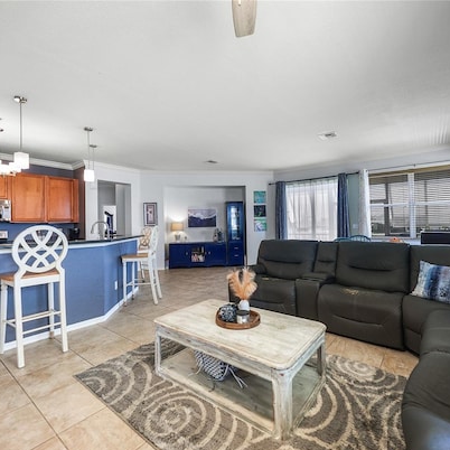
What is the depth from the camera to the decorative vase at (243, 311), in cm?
186.1
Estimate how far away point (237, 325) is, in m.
1.81
